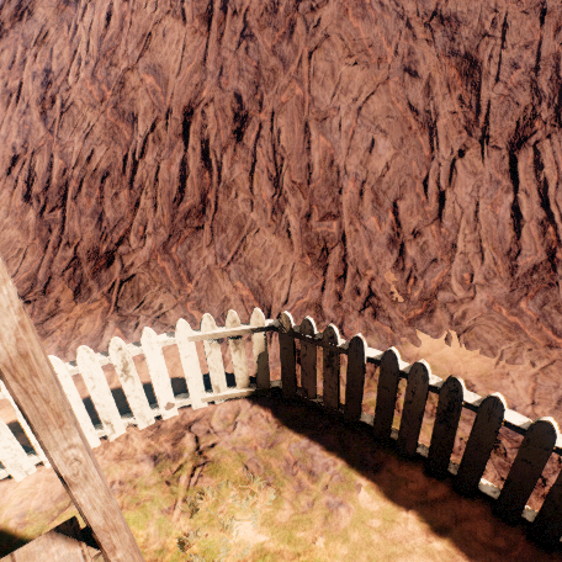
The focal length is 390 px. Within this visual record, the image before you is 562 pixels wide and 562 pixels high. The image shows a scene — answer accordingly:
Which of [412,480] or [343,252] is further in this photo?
[343,252]

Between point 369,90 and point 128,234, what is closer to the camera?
point 369,90

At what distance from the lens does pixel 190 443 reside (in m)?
3.36

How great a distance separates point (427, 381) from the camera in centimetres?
269

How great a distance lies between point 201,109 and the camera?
577cm

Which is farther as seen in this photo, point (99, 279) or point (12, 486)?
point (99, 279)

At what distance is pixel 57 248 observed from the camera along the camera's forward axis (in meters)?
5.95

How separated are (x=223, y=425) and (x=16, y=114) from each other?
7.19 meters

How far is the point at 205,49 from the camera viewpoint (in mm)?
5929

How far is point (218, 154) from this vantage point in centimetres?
552

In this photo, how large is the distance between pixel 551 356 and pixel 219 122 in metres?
4.91

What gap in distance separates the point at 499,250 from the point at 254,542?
399 centimetres

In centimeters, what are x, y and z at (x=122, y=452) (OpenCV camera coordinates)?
(-137, 150, 331)

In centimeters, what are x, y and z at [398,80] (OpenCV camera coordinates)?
(146, -246, 513)

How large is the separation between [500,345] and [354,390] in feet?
6.32

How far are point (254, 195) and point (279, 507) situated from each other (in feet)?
12.3

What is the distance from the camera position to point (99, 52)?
22.6ft

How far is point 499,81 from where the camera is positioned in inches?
195

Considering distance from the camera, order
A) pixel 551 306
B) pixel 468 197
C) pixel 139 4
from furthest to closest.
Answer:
pixel 139 4, pixel 468 197, pixel 551 306

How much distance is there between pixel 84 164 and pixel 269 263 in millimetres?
3540

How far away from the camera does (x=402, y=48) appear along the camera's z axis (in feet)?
16.9

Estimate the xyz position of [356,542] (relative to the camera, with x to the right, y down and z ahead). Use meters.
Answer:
(0.52, 1.81, 2.56)

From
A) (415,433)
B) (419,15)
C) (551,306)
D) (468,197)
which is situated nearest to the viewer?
(415,433)
